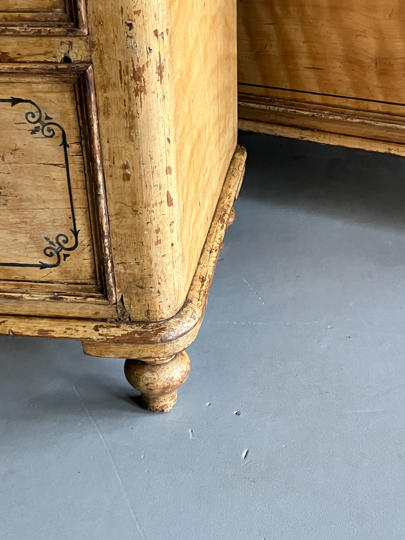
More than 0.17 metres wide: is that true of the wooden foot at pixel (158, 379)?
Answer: No.
